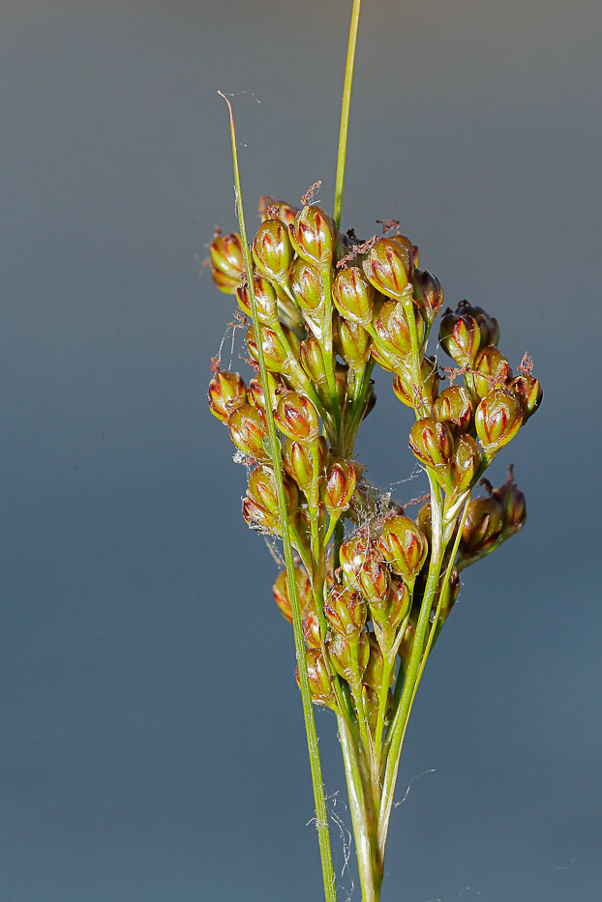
Measure longest side of the flower cluster at pixel (330, 488). Use a full sentence.
Answer:
At full length, the flower cluster at pixel (330, 488) measures close to 1.1 in.
How much is the width of the flower cluster at pixel (330, 488)? Use a full sentence.
Answer:
For the flower cluster at pixel (330, 488), the width is 0.5 in.
The length of the green stem at pixel (410, 668) is what? Use a full sentence.
Answer:
The actual length of the green stem at pixel (410, 668) is close to 0.6 in.
How far is the flower cluster at pixel (330, 488) away from the green stem at pixel (410, 668)? Use a full sentence.
Answer:
The Euclidean distance from the flower cluster at pixel (330, 488) to the green stem at pixel (410, 668) measures 0.3 in.
Please report the distance between the lens and the seed capsule at pixel (404, 547). Use a full sentence.
Answer:
From where the picture was taken, the seed capsule at pixel (404, 547) is about 2.2 in away.
